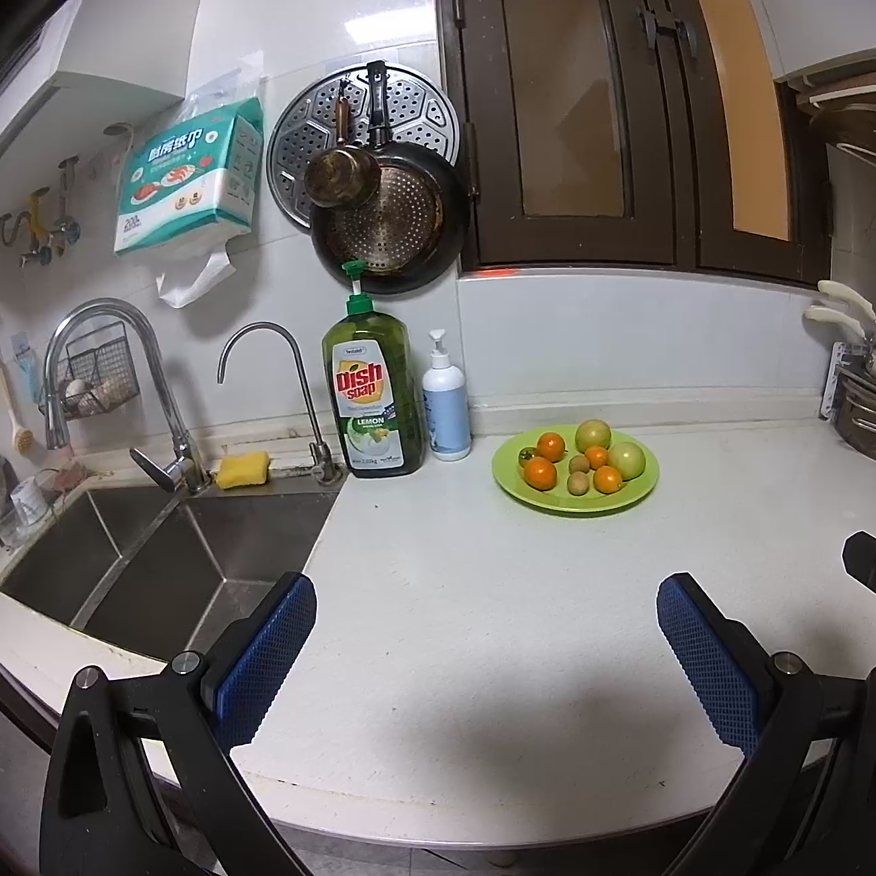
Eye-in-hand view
A grasp on the lotion pump bottle near (446, 418) requires a jaw opening of about 0.060 m.
In the real scene, the counter near (492, 607) and the fruit plate near (576, 503) are separated by 0.168 m, point to point.
The estimated depth of the fruit plate near (576, 503) from the camera is 0.470 m.
A string stretched from the sink near (155, 560) to the dish soap bottle near (374, 412) would measure 0.453 m.
Comparing how far the counter near (492, 607) and the dish soap bottle near (374, 412) are from the camera, the nearer is the counter.
